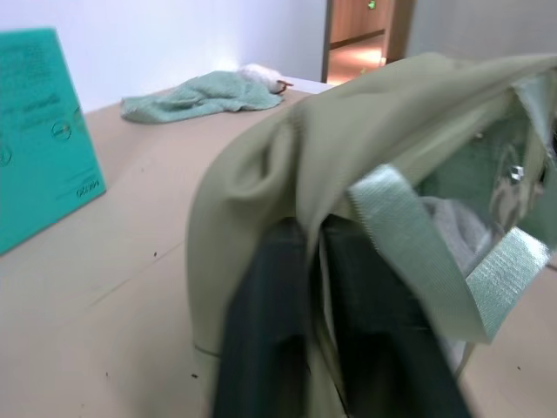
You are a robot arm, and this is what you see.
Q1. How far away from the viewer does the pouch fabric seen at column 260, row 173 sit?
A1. 10.6 centimeters.

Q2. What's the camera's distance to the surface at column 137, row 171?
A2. 40.5 centimeters.

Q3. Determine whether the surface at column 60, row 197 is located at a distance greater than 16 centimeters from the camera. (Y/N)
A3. Y.

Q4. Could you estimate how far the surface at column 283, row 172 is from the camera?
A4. 10.0 centimeters.

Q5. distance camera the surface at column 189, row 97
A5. 56.4 centimeters.

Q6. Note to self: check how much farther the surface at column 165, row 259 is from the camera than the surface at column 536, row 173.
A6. 13.5 centimeters.

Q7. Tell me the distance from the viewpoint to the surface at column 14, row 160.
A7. 27.6 centimeters.

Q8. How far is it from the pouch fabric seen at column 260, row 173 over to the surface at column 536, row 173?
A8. 12.0 centimeters.

